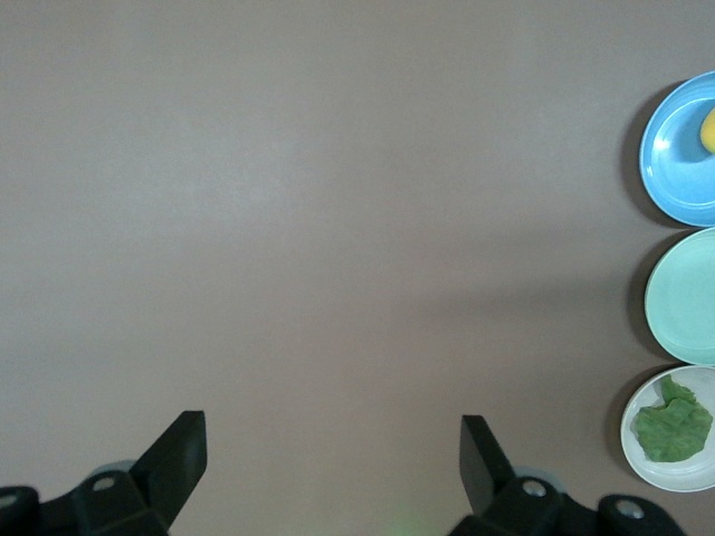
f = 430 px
Give a pixel on a blue plate, and its distance along the optical axis in cm.
(x=671, y=179), 57.9 cm
How far is the lettuce from me, looking through this camera?
63.0 cm
For this image, is point (x=693, y=294) less than 100 cm away from the camera? (Y/N)
Y
